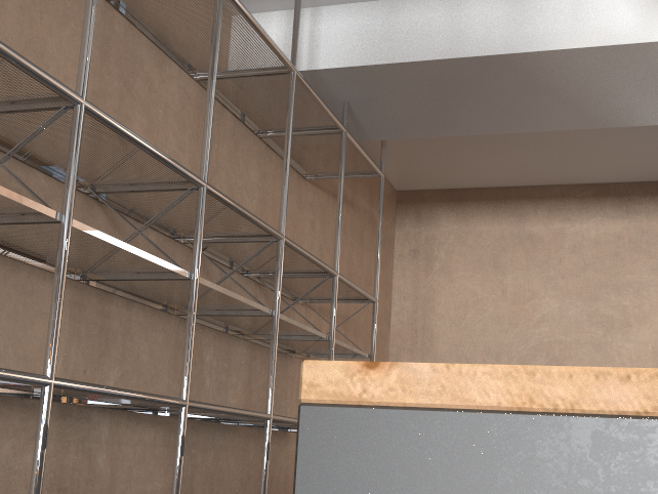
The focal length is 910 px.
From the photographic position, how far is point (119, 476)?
2644 mm

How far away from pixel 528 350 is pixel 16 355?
143 inches

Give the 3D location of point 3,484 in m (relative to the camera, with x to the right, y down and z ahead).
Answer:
(-0.78, 0.57, 2.16)

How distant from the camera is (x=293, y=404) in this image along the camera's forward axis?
4.00 m

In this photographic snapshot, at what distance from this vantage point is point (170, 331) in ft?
9.71

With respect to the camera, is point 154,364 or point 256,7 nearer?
point 154,364

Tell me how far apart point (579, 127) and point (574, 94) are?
34 centimetres

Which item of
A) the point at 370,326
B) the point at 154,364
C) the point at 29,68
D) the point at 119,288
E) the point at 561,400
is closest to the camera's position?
the point at 561,400

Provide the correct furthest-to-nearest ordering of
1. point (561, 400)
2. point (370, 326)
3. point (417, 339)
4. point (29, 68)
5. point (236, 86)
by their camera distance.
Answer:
point (417, 339) > point (370, 326) > point (236, 86) > point (29, 68) > point (561, 400)

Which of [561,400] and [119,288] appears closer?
[561,400]

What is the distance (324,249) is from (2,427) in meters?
2.43

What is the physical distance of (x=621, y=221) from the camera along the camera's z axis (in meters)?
5.30

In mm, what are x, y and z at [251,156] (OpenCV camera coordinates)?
(-305, -356, 3616)

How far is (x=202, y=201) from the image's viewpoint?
2375 mm

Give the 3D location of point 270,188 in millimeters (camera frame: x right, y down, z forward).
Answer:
(-244, -243, 3791)

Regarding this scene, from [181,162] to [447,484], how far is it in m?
2.69

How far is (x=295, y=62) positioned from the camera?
3042 mm

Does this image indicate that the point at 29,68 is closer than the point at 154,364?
Yes

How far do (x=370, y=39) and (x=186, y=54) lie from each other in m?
0.65

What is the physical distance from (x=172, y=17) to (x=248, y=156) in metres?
0.91

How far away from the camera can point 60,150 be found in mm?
2205

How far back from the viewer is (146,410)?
9.10ft

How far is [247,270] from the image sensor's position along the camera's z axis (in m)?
3.48
